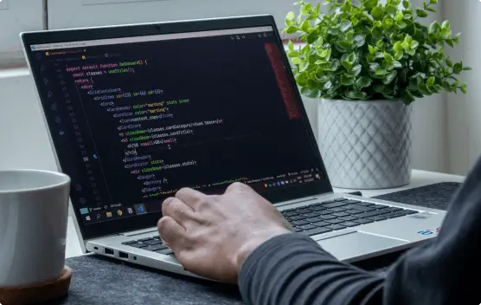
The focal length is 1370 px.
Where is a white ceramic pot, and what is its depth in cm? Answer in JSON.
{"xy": [366, 143], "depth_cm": 152.8}
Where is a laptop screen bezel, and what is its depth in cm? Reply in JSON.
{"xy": [174, 29], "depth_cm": 141.0}
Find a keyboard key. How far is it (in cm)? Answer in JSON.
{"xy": [372, 213], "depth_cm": 134.8}
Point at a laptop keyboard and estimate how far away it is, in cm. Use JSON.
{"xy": [309, 219], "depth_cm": 132.8}
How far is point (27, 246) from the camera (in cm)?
111.2
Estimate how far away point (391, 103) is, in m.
1.519
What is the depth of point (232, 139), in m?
1.400
